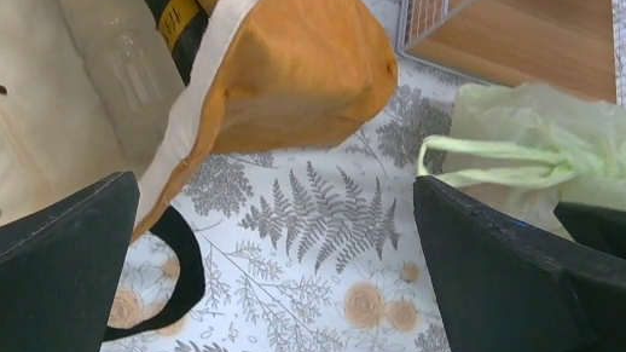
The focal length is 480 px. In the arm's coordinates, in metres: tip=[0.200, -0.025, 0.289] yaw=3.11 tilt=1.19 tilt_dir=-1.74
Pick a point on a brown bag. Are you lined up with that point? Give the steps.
Brown bag: pixel (300, 76)
Spot straight below the gripper: (172, 237)
Gap right in the picture ≈ 0.034 m
Gap up in the picture ≈ 0.066 m
Picture right, in the arm's axes = (cos(yaw), sin(yaw)) = (cos(3.11), sin(3.11)) = (-1.000, 0.032)
Picture up, in the arm's axes = (-sin(yaw), cos(yaw)) = (-0.032, -1.000)
Move = gap right * picture right + gap up * picture up = 0.034 * (-1.000, 0.032) + 0.066 * (-0.032, -1.000) = (-0.036, -0.065) m
Goal = tip + move = (0.200, -0.025) + (-0.036, -0.065) = (0.164, -0.090) m
Length of the move = sqrt((-0.036)^2 + (-0.065)^2) = 0.074 m
Lined up (within 0.02 m)? 0.074 >= 0.02, so no
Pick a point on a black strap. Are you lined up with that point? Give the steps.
Black strap: pixel (185, 270)
Spot straight below the gripper: (172, 237)
Gap right in the picture ≈ 0.012 m
Gap up in the picture ≈ -0.027 m
Picture right, in the arm's axes = (cos(yaw), sin(yaw)) = (cos(3.11), sin(3.11)) = (-1.000, 0.032)
Picture up, in the arm's axes = (-sin(yaw), cos(yaw)) = (-0.032, -1.000)
Move = gap right * picture right + gap up * picture up = 0.012 * (-1.000, 0.032) + (-0.027) * (-0.032, -1.000) = (-0.011, 0.027) m
Goal = tip + move = (0.200, -0.025) + (-0.011, 0.027) = (0.189, 0.002) m
Length of the move = sqrt((-0.011)^2 + 0.027^2) = 0.029 m
Lined up (within 0.02 m)? 0.029 >= 0.02, so no
